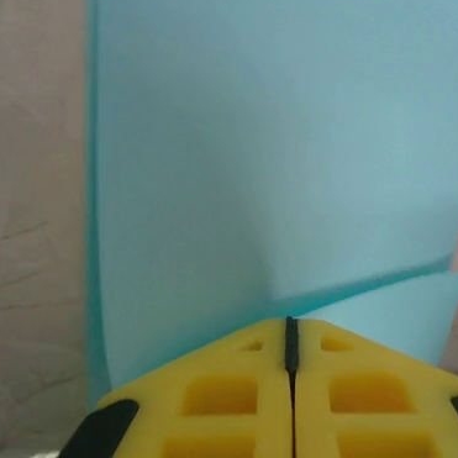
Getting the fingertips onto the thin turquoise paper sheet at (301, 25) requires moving 0 cm to the right, 6 cm up and 1 cm forward.
